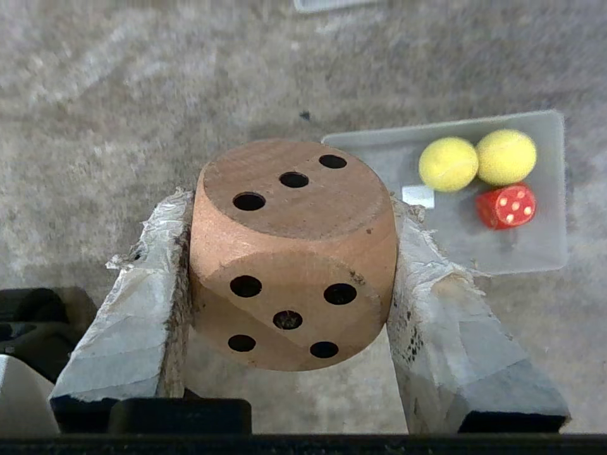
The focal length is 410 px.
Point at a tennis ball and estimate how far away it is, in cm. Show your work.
Position in the image: (448, 160)
Endpoints: (448, 137), (448, 191)
Size in the image = 191 - 137 = 54 px
True size ≈ 6.4 cm
Distance = focal length × true size / size in the image = 410 × 6.4 / 54 = 48.6 cm
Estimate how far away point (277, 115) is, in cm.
53.8
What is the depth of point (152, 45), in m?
0.541
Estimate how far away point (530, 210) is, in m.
0.478
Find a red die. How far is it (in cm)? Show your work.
Position in the image: (508, 204)
Endpoints: (501, 187), (512, 227)
Size in the image = √((512 - 501)² + (227 - 187)²) = 41 px
True size ≈ 4.9 cm
Distance = focal length × true size / size in the image = 410 × 4.9 / 41 = 49.0 cm
